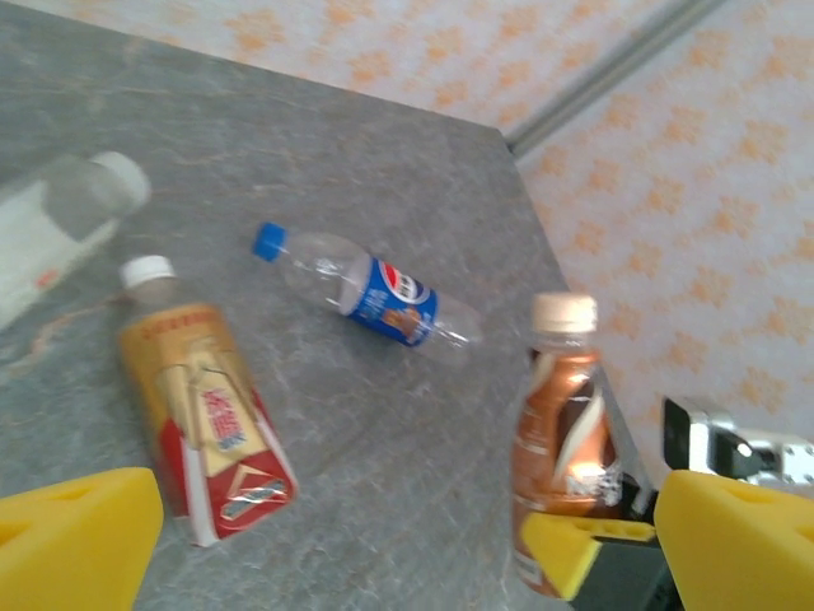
**Rotate the picture 270 degrees clockwise. Does the Pepsi bottle at (x=328, y=270) end up below or above the tan bottle at (x=566, y=471)?**
below

**Starting a slow upward pan at the bottom of the picture, which would a viewer see before the other: the Pepsi bottle at (x=328, y=270) or the tan bottle at (x=566, y=471)?**
the tan bottle

**From the camera's perspective, is 'to the right of the Pepsi bottle at (x=328, y=270)' a wrong description of where the tan bottle at (x=566, y=471) is?**
no

